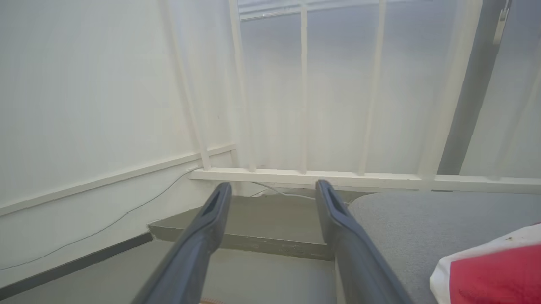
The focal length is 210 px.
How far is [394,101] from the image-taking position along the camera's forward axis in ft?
2.178

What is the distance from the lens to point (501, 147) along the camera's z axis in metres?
0.628

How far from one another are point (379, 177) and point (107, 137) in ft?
3.193

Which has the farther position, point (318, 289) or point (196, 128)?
point (196, 128)

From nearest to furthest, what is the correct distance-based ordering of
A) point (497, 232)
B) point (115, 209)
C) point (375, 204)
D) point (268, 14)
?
1. point (497, 232)
2. point (375, 204)
3. point (268, 14)
4. point (115, 209)

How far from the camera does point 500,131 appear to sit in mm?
622

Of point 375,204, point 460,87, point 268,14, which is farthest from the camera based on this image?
point 268,14

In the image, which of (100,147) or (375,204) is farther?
(100,147)

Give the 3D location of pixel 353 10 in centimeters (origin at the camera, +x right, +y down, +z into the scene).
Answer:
(24.9, -47.1, 59.9)

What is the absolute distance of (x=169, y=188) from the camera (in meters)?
0.895

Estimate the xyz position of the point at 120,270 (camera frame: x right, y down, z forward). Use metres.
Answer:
(-0.587, 0.401, 0.793)

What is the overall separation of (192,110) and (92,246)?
0.675 meters

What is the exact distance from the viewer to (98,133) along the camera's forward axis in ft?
2.280

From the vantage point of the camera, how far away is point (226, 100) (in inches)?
35.69

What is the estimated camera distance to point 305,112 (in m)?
0.694

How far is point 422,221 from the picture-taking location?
0.378 meters

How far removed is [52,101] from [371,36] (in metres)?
0.986

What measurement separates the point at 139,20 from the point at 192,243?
2.843 ft

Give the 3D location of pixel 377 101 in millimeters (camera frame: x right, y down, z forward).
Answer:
(352, -220, 669)

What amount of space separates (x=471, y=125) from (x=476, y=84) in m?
0.155

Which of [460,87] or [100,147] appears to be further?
[100,147]

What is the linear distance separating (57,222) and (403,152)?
1262 mm

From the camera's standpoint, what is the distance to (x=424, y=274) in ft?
0.944
